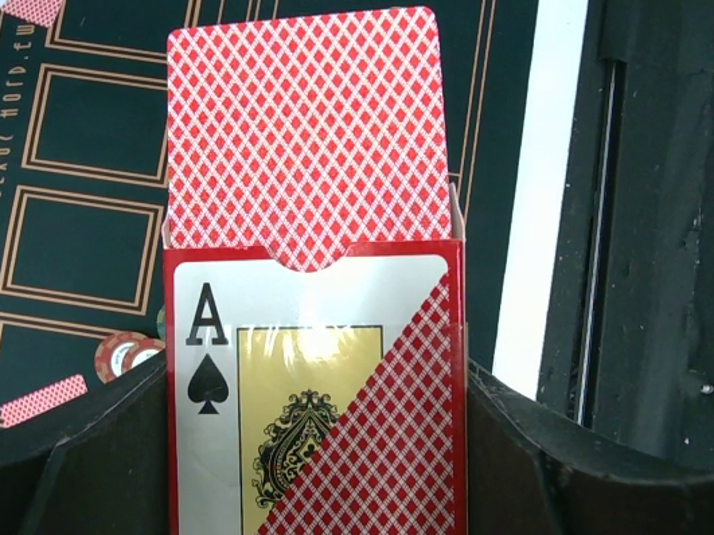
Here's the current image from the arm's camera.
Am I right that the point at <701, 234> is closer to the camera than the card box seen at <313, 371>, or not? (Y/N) N
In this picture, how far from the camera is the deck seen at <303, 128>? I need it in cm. 12.1 centimetres
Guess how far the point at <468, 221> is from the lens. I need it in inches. 15.0 inches
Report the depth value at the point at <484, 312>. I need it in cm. 37.5 centimetres
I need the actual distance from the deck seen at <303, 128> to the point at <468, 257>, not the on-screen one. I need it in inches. 10.8 inches
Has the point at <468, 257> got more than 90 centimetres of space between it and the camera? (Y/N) N
